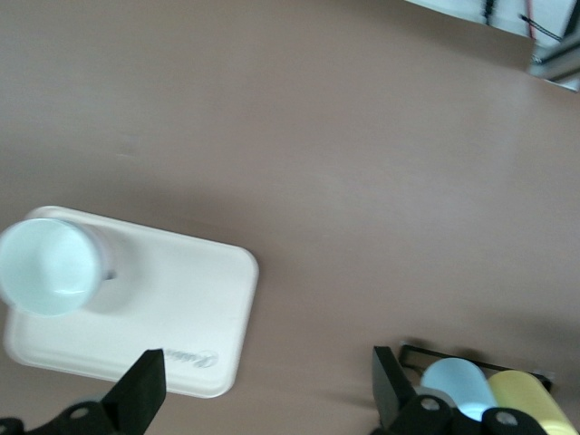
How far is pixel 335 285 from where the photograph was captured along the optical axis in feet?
1.610

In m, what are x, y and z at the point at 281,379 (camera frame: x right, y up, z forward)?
(-0.016, -0.227, 0.502)

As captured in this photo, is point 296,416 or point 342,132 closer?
point 342,132

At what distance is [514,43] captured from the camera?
1.524 ft

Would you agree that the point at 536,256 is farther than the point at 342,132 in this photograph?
Yes

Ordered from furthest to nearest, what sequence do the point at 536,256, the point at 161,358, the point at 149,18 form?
the point at 536,256
the point at 149,18
the point at 161,358

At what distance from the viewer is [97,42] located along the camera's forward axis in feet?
1.455

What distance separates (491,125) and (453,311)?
26.4cm

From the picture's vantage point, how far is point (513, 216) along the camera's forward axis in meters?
0.490

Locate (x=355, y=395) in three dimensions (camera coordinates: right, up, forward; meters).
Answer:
(0.092, -0.254, 0.510)

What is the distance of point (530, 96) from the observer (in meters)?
0.473

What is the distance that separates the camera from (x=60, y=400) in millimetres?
492

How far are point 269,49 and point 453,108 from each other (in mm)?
257

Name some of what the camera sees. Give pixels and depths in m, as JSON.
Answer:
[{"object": "tray", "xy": [180, 317], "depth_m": 0.485}, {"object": "pale cup", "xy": [49, 265], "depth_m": 0.454}]

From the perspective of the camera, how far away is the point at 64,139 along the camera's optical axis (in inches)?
17.91

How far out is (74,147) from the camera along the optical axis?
0.456 m

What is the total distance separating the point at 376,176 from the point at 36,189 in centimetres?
45.3

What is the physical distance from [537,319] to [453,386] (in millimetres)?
218
